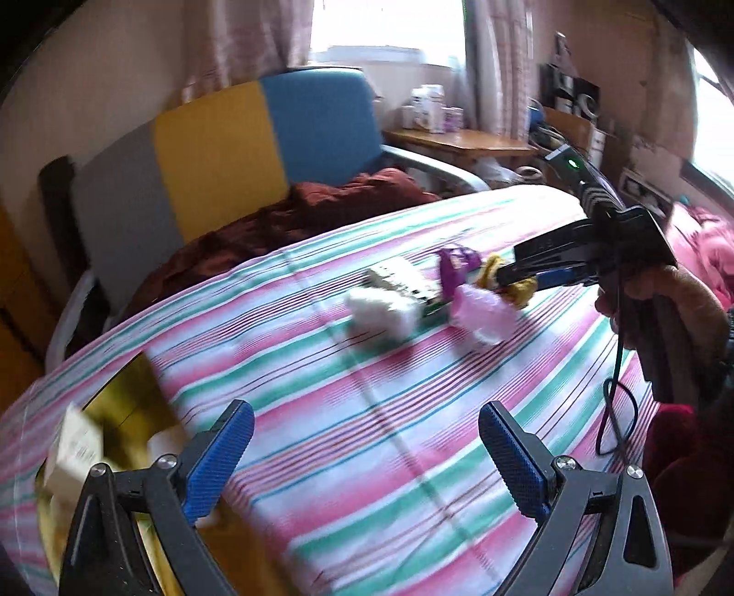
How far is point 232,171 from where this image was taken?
714mm

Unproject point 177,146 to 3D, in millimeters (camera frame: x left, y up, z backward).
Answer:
(577, 536, -595)

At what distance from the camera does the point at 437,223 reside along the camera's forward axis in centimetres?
45.0

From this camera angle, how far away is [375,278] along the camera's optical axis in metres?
0.34

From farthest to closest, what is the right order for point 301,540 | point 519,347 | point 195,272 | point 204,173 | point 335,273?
point 204,173 > point 195,272 > point 335,273 > point 519,347 > point 301,540

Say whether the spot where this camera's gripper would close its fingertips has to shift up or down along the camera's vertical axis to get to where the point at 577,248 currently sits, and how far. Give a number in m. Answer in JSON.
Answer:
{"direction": "up", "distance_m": 0.089}

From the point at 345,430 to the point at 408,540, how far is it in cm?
10.3

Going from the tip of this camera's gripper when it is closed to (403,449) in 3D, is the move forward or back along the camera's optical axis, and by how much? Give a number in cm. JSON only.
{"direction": "forward", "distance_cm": 7.0}

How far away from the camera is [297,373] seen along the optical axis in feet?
0.85

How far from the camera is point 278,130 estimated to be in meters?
0.71

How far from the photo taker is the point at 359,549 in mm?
147

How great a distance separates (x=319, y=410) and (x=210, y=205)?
31.56 inches

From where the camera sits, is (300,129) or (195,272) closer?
(195,272)

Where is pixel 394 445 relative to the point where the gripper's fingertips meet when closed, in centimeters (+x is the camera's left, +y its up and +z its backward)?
(-2.3, -6.3, -7.3)

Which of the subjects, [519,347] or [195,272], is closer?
[519,347]

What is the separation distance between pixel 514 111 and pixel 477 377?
1674 millimetres

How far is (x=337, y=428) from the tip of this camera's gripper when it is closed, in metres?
0.10

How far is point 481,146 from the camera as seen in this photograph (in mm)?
861

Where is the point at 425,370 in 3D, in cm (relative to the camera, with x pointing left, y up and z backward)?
(-5.5, -4.6, -25.3)

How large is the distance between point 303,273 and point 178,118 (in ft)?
2.54

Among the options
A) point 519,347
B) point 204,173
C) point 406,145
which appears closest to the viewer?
point 519,347

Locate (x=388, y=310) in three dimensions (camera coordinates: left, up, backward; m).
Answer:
(-0.022, 0.010, -0.266)

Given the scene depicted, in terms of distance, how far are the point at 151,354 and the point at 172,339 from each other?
4.0 centimetres

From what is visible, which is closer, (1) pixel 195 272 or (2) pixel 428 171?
(1) pixel 195 272

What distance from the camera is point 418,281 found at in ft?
1.04

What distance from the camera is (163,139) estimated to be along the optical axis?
1.848ft

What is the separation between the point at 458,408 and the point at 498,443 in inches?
5.48
